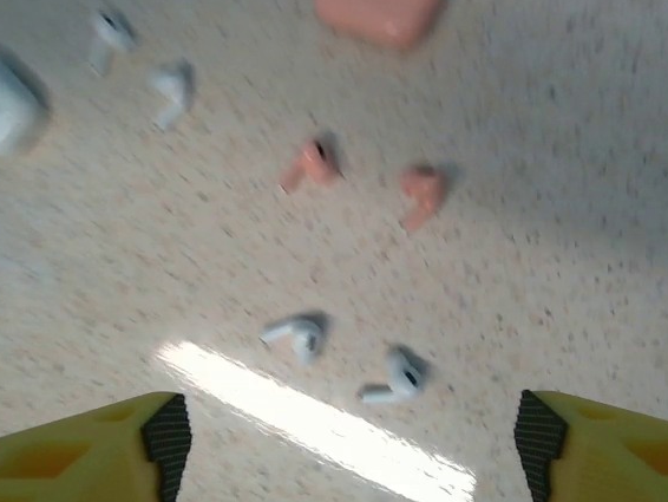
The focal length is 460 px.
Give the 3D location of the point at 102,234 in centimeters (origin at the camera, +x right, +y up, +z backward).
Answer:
(-13.4, 1.0, -27.0)

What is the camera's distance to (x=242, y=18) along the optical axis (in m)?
0.246

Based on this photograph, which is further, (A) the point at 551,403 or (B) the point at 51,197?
(B) the point at 51,197

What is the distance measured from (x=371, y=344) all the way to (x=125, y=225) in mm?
155

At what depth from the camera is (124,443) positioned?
71mm

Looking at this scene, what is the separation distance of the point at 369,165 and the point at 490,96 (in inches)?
2.56

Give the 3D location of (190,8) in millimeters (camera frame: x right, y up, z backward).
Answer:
(-80, 134, -254)

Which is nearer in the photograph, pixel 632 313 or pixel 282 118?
pixel 632 313

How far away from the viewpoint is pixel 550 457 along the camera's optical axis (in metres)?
0.079

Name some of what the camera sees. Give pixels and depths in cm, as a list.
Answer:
- desk [580, 191]: 20.3 cm

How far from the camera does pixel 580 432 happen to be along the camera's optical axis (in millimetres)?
70

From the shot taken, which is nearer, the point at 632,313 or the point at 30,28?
the point at 632,313

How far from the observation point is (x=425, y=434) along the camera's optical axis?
0.222 metres

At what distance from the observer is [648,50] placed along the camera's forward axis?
195mm

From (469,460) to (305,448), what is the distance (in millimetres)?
81

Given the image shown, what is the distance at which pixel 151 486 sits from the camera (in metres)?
0.080

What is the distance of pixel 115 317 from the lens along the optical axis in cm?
26.7
